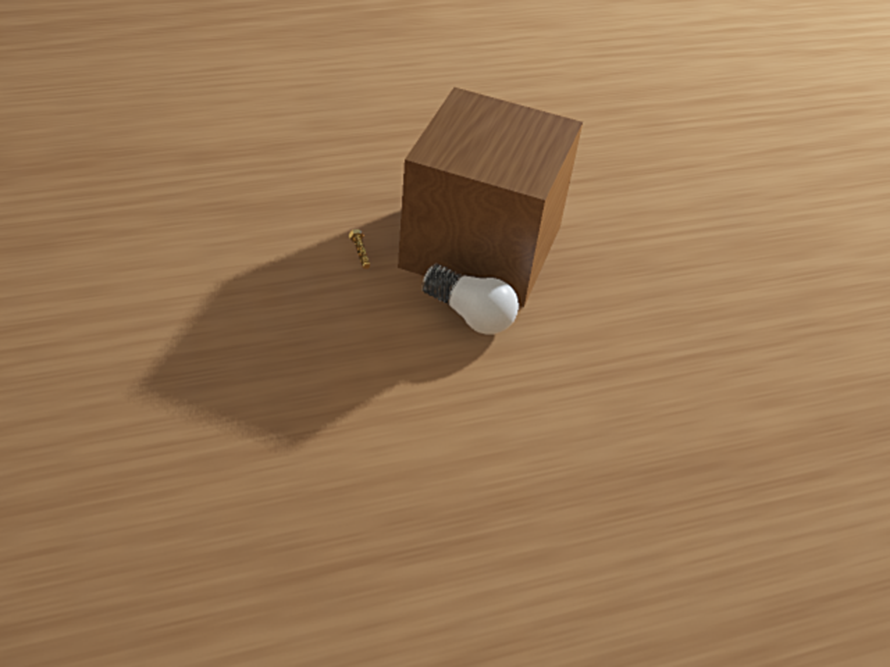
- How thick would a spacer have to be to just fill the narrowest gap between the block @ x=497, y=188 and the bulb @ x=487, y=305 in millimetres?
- 4 millimeters
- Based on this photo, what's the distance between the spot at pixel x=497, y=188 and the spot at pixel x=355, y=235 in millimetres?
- 70 millimeters
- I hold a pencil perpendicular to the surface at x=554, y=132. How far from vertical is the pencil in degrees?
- 0 deg
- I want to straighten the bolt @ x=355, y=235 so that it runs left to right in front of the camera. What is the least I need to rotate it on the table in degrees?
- 74 deg
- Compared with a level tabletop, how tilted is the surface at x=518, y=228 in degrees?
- 90 deg
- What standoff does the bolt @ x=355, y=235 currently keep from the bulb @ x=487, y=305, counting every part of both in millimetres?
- 25 millimeters
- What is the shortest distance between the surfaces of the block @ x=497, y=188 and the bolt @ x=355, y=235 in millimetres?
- 11 millimeters
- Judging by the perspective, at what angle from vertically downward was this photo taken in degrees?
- 44 deg
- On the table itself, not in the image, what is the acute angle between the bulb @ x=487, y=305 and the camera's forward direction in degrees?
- 64 deg
